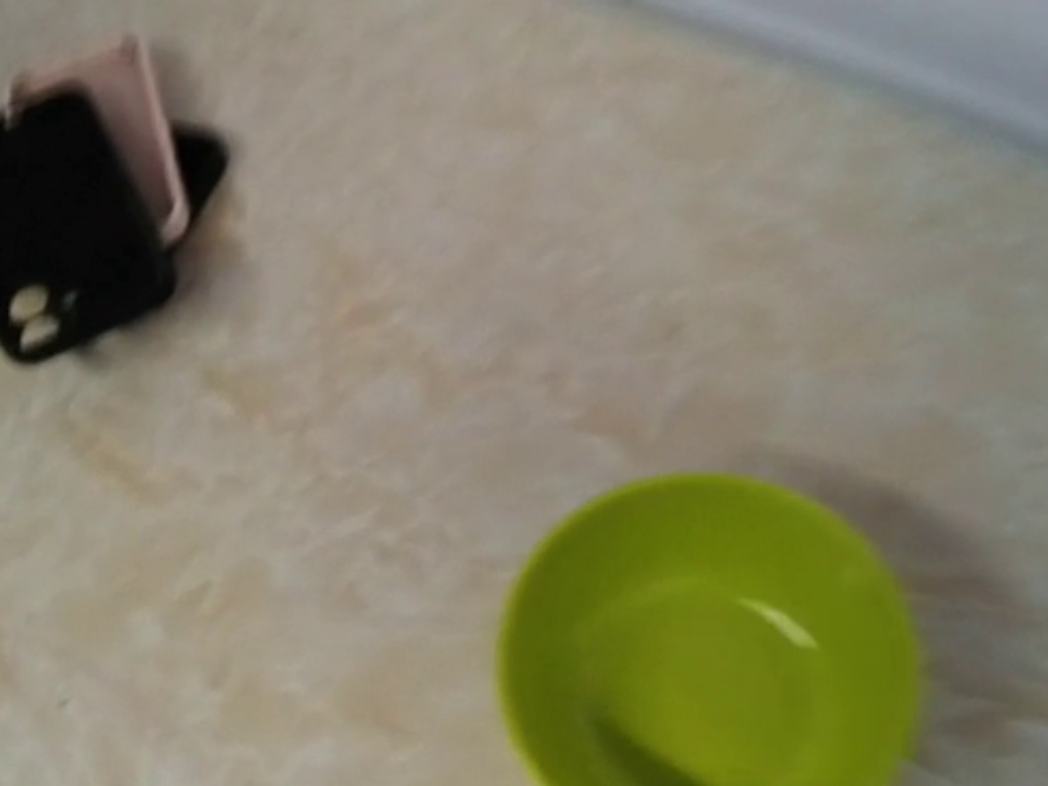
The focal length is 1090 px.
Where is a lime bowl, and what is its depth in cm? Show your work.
Location: (709, 663)
Edge pixels: (500, 672), (916, 672)
Apparent span = 916 - 500 = 416 px
Actual span ≈ 11.1 cm
Depth = focal length × actual span / apparent span = 1090 × 11.1 / 416 = 29.1 cm
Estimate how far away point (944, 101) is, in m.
0.462
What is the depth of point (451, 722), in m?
0.332
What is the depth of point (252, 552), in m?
0.377
